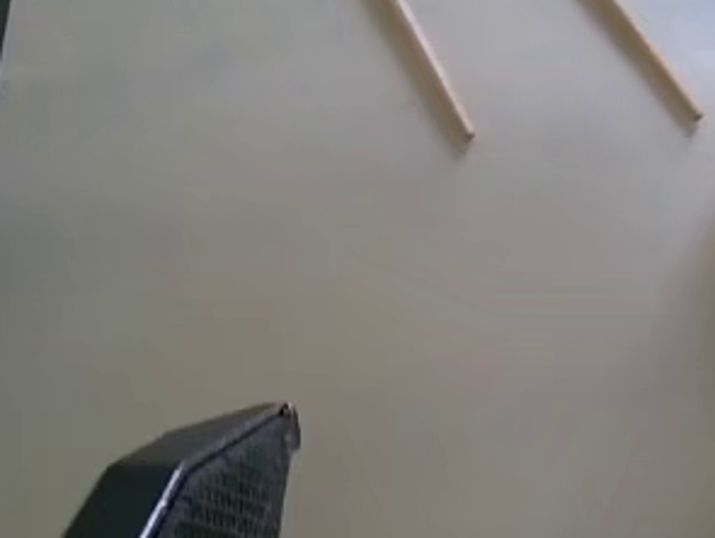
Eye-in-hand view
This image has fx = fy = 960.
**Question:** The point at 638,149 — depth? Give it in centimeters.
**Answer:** 34.0 cm

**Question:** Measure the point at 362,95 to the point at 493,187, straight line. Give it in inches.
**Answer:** 2.4 in

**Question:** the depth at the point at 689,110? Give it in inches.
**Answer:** 13.8 in

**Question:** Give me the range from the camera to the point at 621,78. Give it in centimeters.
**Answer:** 36.2 cm

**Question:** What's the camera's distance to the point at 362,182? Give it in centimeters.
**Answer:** 32.8 cm

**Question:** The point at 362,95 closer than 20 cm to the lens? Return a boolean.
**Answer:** false

